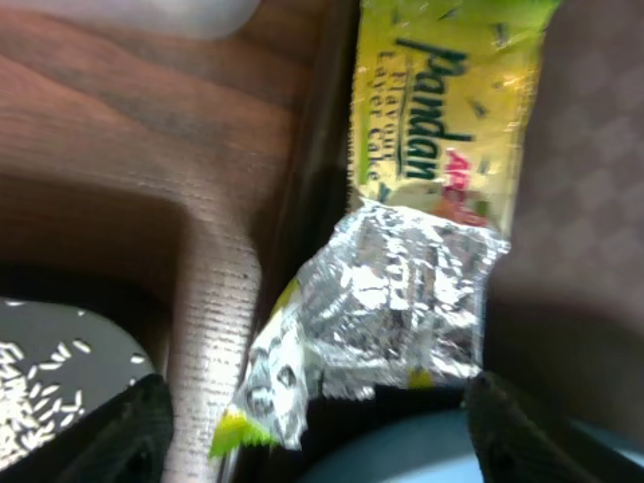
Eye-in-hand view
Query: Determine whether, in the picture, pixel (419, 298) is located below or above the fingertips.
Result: above
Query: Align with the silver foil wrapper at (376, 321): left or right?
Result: right
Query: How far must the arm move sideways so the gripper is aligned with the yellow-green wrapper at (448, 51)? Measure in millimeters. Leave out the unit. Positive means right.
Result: 36
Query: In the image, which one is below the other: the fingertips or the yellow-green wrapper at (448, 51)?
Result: the fingertips
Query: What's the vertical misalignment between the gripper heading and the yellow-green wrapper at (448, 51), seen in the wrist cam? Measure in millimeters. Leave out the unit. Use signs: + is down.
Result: -67
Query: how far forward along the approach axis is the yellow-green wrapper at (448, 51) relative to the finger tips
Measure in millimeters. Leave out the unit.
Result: 54
